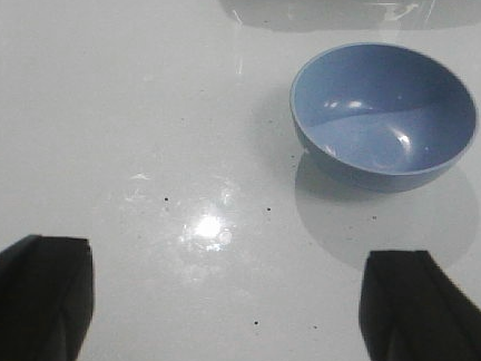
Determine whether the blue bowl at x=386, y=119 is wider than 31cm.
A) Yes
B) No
B
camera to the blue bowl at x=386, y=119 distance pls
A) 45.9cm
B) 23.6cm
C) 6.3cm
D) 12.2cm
A
